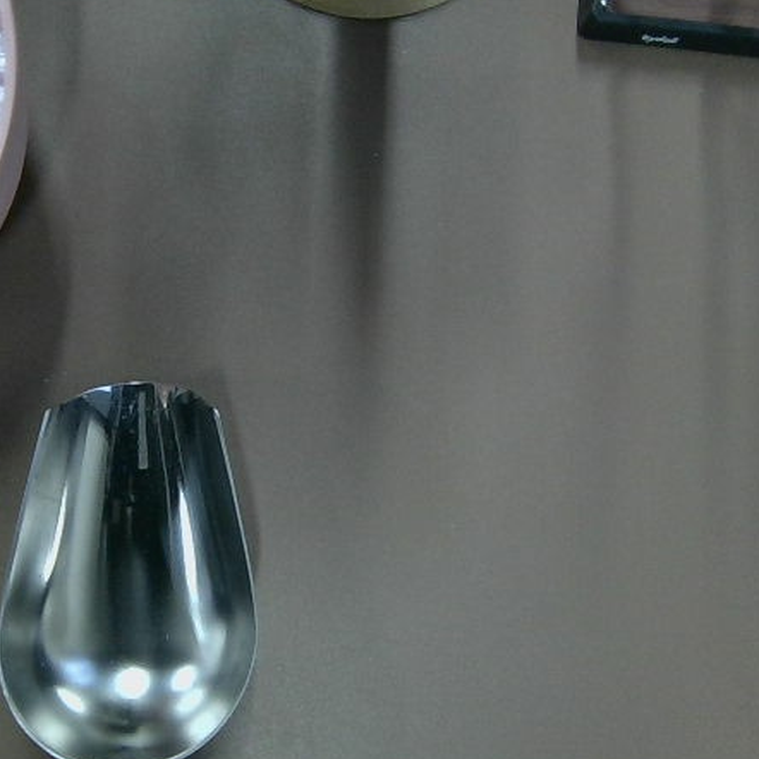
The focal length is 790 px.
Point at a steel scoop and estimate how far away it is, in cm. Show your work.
Location: (126, 615)
Edges: (4, 595), (251, 595)
Apparent size = 251 - 4 = 247 px
Actual size ≈ 9.5 cm
Distance = focal length × actual size / apparent size = 790 × 9.5 / 247 = 30.4 cm
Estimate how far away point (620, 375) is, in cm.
34.8
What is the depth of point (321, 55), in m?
0.347
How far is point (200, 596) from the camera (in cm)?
31.5
